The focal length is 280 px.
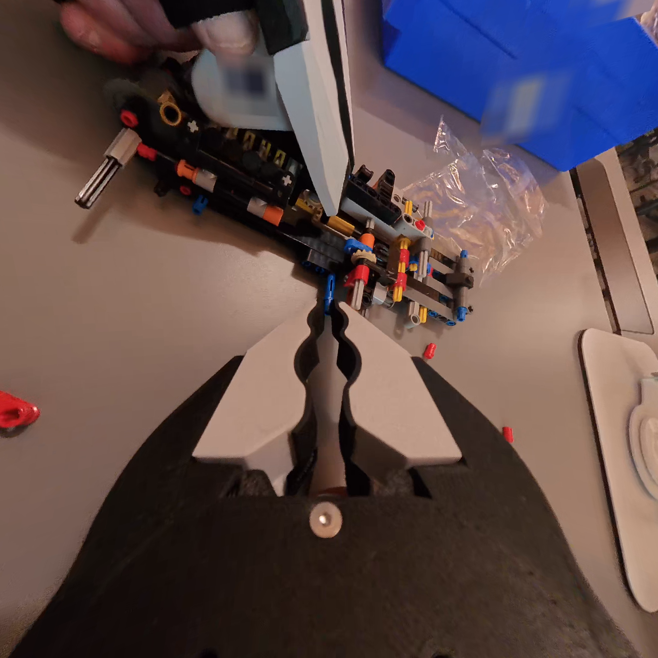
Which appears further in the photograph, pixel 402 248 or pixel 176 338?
pixel 402 248

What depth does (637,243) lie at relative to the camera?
393mm

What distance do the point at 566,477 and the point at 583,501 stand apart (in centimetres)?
2.5

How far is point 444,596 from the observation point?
0.041m

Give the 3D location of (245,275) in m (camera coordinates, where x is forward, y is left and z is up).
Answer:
(0.141, 0.043, 0.028)

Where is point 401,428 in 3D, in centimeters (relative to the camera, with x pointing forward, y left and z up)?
(7.0, -1.8, -2.5)

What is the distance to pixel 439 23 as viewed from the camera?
197mm

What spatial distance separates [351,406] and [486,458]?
3.4 cm

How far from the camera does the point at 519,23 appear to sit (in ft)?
0.635

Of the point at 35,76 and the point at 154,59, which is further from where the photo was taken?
the point at 154,59

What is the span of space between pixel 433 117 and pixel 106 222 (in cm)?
26.7

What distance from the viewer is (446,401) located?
7.8cm

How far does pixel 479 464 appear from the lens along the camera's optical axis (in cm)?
6.2

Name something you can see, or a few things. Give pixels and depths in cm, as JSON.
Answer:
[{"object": "small blue pin", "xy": [329, 290], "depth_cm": 14.8}]

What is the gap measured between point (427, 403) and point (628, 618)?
0.304 metres

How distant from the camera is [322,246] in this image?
14.9 cm

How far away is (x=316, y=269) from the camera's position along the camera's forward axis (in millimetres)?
153

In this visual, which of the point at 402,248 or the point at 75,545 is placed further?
the point at 402,248
